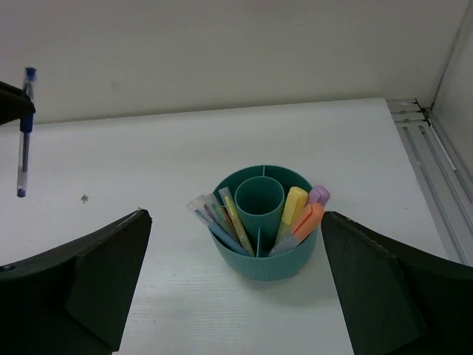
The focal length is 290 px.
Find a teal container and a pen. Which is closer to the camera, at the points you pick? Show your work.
Teal container: at (259, 188), depth ≈ 39.6 cm
Pen: at (30, 72), depth ≈ 25.9 cm
Comparison: 25.9 < 39.6
Answer: pen
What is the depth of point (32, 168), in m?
0.67
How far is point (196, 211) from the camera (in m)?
0.37
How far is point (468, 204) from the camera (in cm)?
45.9
